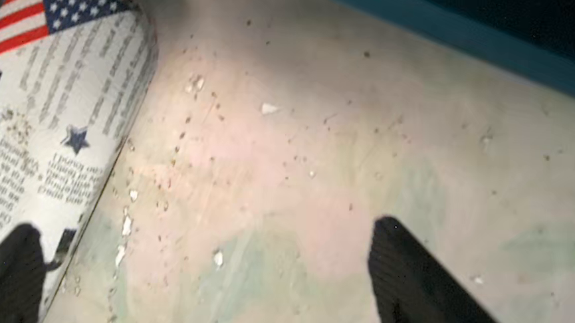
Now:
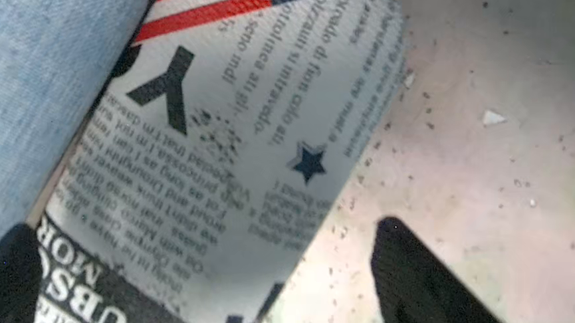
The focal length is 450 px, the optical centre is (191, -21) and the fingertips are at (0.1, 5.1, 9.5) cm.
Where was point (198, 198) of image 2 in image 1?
[7, 170]
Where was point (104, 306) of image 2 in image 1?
out of view
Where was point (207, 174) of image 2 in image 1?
[11, 153]
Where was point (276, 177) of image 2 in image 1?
[54, 151]
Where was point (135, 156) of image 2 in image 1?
out of view
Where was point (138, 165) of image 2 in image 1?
out of view
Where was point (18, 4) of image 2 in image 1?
out of view
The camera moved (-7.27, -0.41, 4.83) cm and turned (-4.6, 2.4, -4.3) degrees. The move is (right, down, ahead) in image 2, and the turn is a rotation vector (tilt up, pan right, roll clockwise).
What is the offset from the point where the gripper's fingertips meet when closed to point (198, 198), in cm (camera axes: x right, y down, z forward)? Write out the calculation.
Same point in image 1: (7, 170)
Lens distortion: small
Corrected for the turn = (7, 170) rotated by (4.6, -2.4, 4.3) degrees = (-22, 117)
Parallax in x = -22 − 198 = -220 px
Pixels from centre = -22 − 191 = -213 px
Depth = (focal length × move right − pixels from centre × move ahead) ÷ parallax = (450 × (-7.27) − (-213) × 4.83) ÷ (-220) = (-3271.5 − (-1028.79)) ÷ (-220) = -2242.71 ÷ (-220) = 10.2 cm
Right of the camera ≈ 0.1 cm
Down from the camera ≈ 4.6 cm
From the fingertips = (right, down, depth) − fingertips = (0.1, 4.6, 10.2) − (0.1, 5.1, 9.5) = (0.0, -0.5, 0.7) cm
Would closing now pinch that exact spot? maybe
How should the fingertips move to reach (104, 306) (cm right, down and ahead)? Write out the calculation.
Same point in image 1: out of view, so can't triangulate
Depth ≈ 10.5 cm
Right of the camera ≈ -2.1 cm
Down from the camera ≈ 7.1 cm
From the fingertips = (right, down, depth) − fingertips = (-2.1, 7.1, 10.5) − (0.1, 5.1, 9.5) = (-2.2, 2.0, 1.0) cm
Would closing now pinch that exact spot? no
